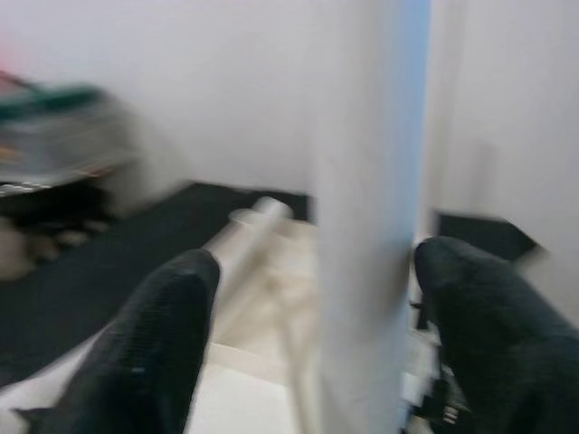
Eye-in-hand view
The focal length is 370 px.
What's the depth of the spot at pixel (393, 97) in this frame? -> 8.3 cm
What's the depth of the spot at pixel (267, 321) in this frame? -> 48.6 cm
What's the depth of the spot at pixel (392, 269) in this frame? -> 9.6 cm
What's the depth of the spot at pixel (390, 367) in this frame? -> 10.3 cm
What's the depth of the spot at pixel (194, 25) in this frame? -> 82.2 cm
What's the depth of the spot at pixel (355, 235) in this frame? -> 9.3 cm
